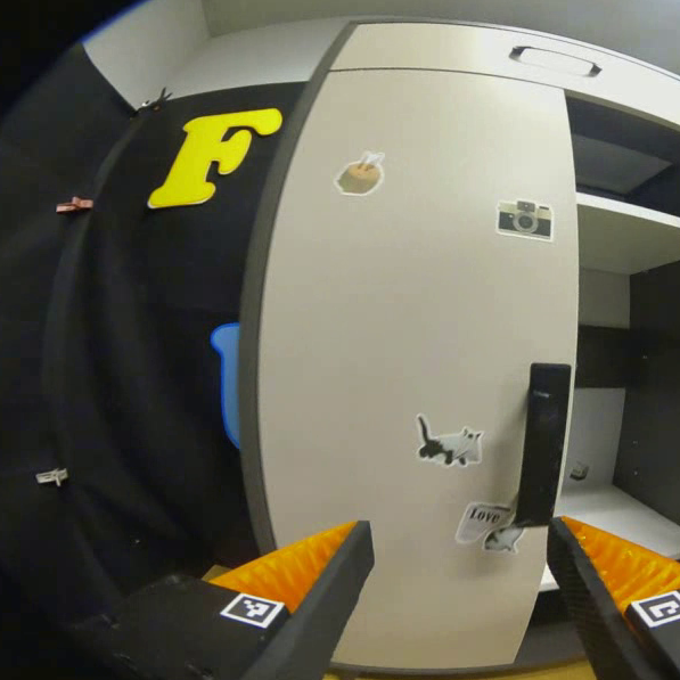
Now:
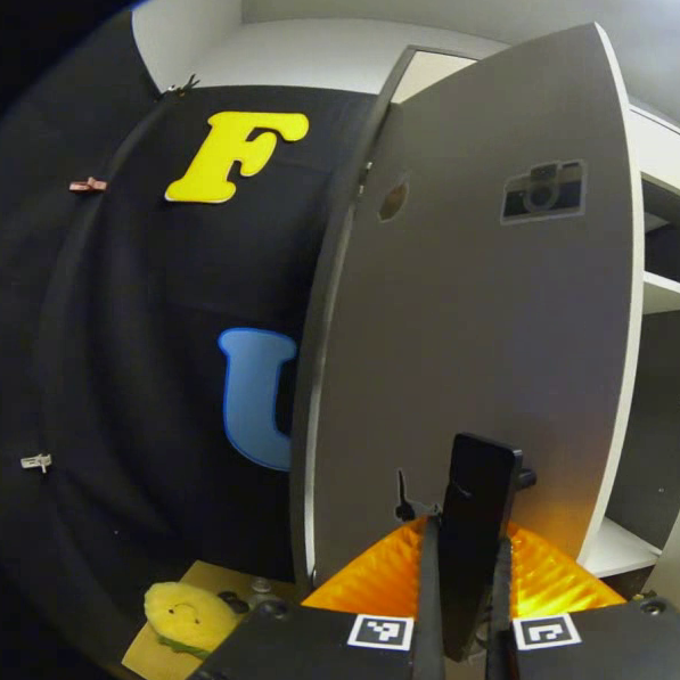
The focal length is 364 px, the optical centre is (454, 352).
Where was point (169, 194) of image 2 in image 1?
[152, 202]
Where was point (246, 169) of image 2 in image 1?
[224, 167]
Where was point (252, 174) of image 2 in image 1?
[230, 172]
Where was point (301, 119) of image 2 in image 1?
[274, 113]
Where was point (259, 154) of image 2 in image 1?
[235, 151]
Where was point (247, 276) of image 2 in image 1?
[234, 271]
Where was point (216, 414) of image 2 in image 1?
[217, 413]
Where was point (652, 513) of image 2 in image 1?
out of view
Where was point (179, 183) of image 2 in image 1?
[160, 191]
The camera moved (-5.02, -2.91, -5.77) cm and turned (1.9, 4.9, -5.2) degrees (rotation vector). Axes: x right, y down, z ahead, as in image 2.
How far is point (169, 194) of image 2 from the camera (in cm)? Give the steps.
In image 1: (152, 202)
Lens distortion: too large to triangulate
Depth ≈ 54.9 cm
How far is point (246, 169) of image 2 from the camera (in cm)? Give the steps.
In image 1: (224, 167)
Lens distortion: too large to triangulate
Depth ≈ 61.2 cm
